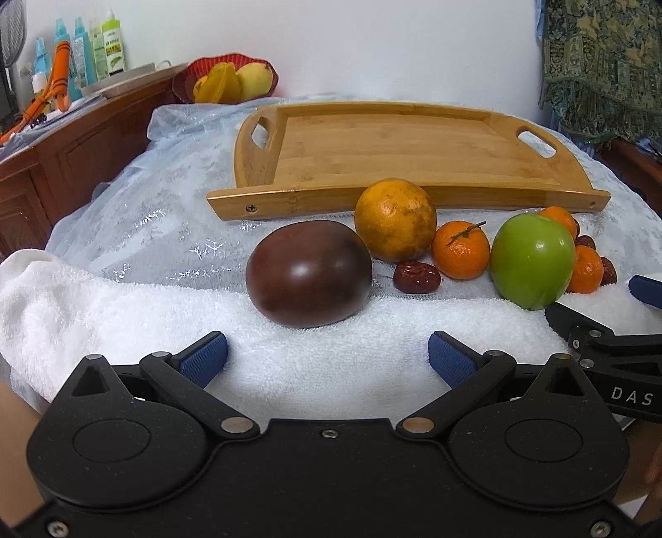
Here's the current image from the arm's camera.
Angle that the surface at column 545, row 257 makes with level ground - 44°
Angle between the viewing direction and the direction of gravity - 44°
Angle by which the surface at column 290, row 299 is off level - 60°
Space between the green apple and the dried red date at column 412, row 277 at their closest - 1.3 inches
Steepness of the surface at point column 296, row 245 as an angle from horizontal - 3°
